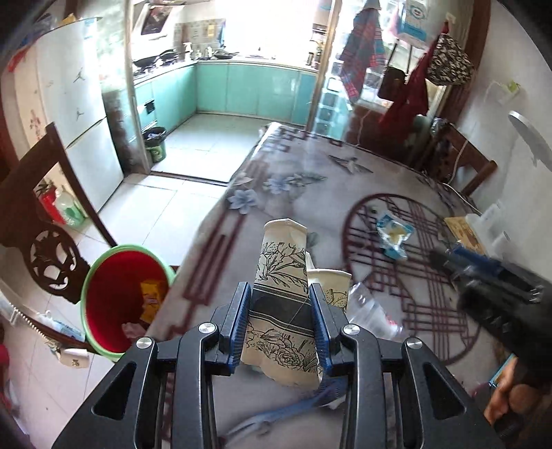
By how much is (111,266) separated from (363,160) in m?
0.749

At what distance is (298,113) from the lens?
2265 millimetres

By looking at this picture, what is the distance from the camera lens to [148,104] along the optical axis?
58.32 inches

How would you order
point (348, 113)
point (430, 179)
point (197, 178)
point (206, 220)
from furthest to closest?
point (197, 178), point (348, 113), point (430, 179), point (206, 220)

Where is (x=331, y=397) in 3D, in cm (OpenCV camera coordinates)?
(7.3, 21.6, 21.3)

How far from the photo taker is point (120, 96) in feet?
3.362

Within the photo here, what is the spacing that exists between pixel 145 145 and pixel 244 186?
5.148ft

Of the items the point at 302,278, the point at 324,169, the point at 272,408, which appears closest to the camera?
the point at 302,278

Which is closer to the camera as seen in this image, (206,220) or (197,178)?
(206,220)

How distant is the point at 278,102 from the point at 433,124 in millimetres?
1899

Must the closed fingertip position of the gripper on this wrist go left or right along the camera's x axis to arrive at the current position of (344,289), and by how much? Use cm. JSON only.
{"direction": "right", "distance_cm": 4.5}

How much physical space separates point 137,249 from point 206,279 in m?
0.221

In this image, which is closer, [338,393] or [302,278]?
[302,278]

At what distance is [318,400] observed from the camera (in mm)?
210

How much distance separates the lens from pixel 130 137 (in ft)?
4.344

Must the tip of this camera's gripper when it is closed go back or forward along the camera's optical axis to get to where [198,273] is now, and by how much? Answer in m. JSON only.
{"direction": "forward", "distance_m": 0.172}

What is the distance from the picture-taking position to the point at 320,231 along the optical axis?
1.267 feet

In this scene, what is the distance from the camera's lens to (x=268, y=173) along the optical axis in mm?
473

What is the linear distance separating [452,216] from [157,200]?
170.7 centimetres

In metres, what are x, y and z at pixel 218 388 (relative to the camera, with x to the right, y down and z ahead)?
(-0.071, 0.193, 0.206)

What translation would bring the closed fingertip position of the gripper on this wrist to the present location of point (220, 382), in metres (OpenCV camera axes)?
(-0.069, 0.151, 0.082)

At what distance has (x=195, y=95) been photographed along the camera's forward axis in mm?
2212

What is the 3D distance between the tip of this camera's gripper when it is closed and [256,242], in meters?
0.225

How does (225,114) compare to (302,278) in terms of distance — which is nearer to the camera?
(302,278)

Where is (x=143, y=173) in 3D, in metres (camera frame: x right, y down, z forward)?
(-1.172, -0.528, 1.569)

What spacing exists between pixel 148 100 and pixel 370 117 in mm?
1891

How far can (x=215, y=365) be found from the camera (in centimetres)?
6.4
